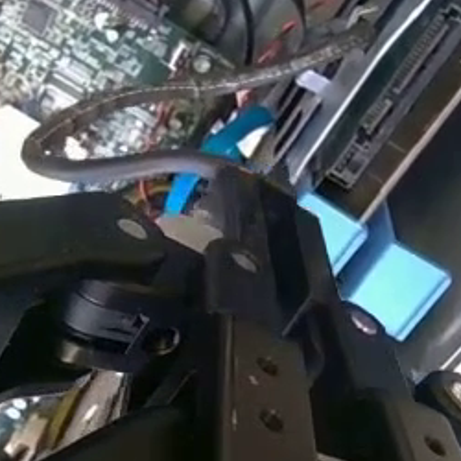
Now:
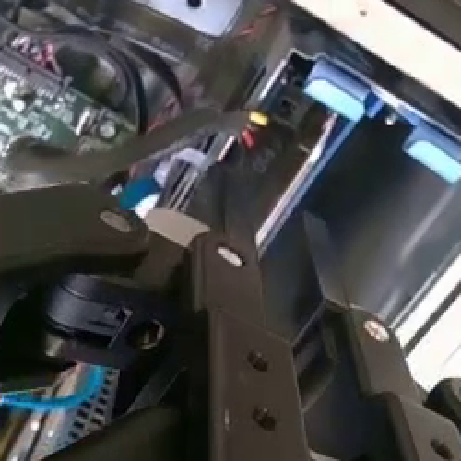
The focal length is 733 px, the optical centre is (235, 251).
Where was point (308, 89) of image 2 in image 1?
out of view
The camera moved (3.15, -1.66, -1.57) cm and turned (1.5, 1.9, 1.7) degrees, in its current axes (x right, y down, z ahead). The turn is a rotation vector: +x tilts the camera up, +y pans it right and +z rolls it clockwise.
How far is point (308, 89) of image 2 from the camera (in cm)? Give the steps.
Same point in image 1: out of view, so can't triangulate
Depth ≈ 18.8 cm
